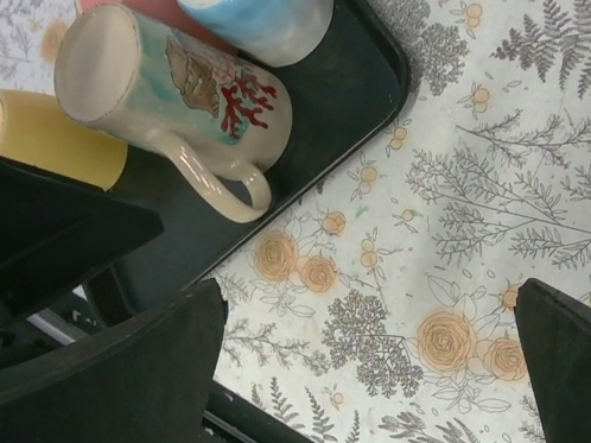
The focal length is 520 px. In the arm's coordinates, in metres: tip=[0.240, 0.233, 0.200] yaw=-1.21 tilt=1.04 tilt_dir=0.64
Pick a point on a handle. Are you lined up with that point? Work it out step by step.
Handle: pixel (165, 143)
Going straight down, the gripper lands at: (503, 284)
Error right in the picture ~ -0.181 m
Error up in the picture ~ 0.087 m
Picture right, in the arm's axes = (cos(yaw), sin(yaw)) = (cos(-1.21), sin(-1.21)) = (0.353, -0.936)
Picture up, in the arm's axes = (-sin(yaw), cos(yaw)) = (0.936, 0.353)
Move = error right * picture right + error up * picture up = -0.181 * (0.353, -0.936) + 0.087 * (0.936, 0.353) = (0.018, 0.200) m
New position = tip + move = (0.240, 0.233) + (0.018, 0.200) = (0.258, 0.433) m
Distance to move = sqrt(0.018**2 + 0.200**2) = 0.201 m
Lined up (within 0.02 m)? 0.201 >= 0.02, so no
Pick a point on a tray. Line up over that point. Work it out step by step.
Tray: pixel (347, 83)
Going straight down, the gripper lands at: (503, 284)
Error right in the picture ~ -0.109 m
Error up in the picture ~ 0.149 m
Picture right, in the arm's axes = (cos(yaw), sin(yaw)) = (cos(-1.21), sin(-1.21)) = (0.353, -0.936)
Picture up, in the arm's axes = (-sin(yaw), cos(yaw)) = (0.936, 0.353)
Move = error right * picture right + error up * picture up = -0.109 * (0.353, -0.936) + 0.149 * (0.936, 0.353) = (0.101, 0.155) m
New position = tip + move = (0.240, 0.233) + (0.101, 0.155) = (0.341, 0.388) m
Distance to move = sqrt(0.101**2 + 0.155**2) = 0.185 m
Lined up before moving (within 0.02 m)? 0.185 >= 0.02, so no
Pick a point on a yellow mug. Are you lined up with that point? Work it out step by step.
Yellow mug: pixel (19, 126)
Going straight down, the gripper lands at: (503, 284)
Error right in the picture ~ -0.346 m
Error up in the picture ~ 0.123 m
Picture right, in the arm's axes = (cos(yaw), sin(yaw)) = (cos(-1.21), sin(-1.21)) = (0.353, -0.936)
Picture up, in the arm's axes = (-sin(yaw), cos(yaw)) = (0.936, 0.353)
Move = error right * picture right + error up * picture up = -0.346 * (0.353, -0.936) + 0.123 * (0.936, 0.353) = (-0.007, 0.367) m
New position = tip + move = (0.240, 0.233) + (-0.007, 0.367) = (0.233, 0.600) m
Distance to move = sqrt((-0.007)**2 + 0.367**2) = 0.367 m
Lined up (within 0.02 m)? 0.367 >= 0.02, so no
